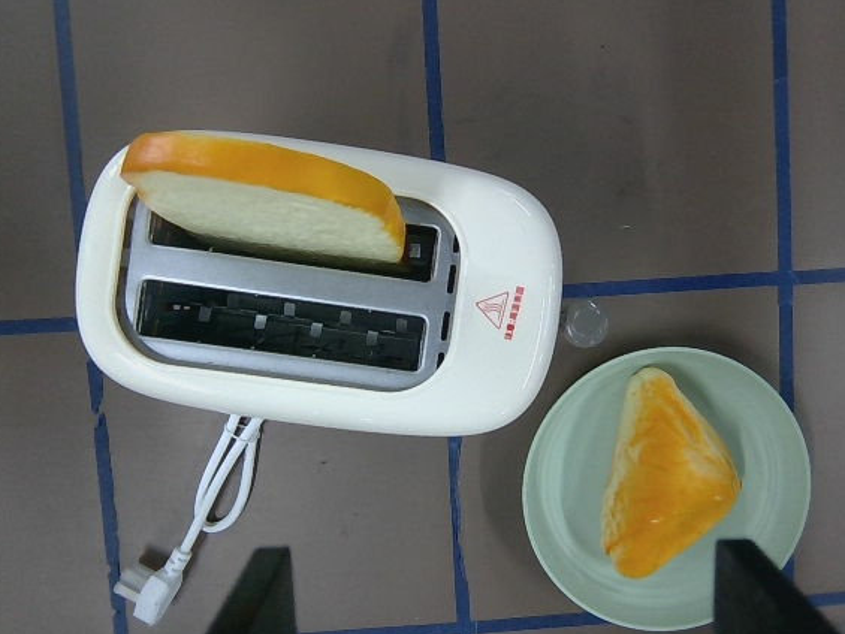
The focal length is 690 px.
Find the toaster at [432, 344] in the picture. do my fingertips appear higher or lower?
lower

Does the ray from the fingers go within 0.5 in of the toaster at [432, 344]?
no

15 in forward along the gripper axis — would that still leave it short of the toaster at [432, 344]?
no

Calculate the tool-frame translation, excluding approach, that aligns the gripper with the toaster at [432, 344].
left by 0.8 in, up by 1.0 in

